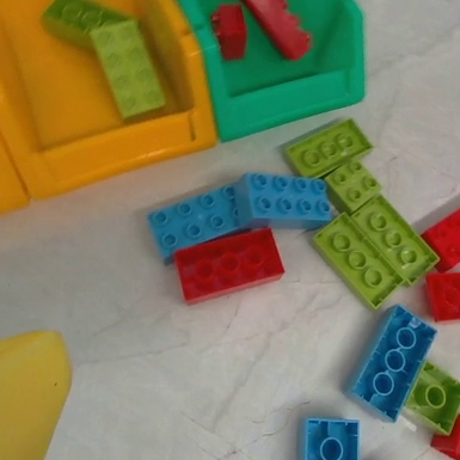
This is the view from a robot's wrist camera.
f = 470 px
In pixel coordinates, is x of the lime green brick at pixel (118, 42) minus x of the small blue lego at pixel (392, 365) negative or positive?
Negative

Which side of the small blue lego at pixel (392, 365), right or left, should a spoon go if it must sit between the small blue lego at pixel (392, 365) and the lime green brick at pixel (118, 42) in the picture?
Left

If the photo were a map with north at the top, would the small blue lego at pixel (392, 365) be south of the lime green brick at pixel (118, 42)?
Yes

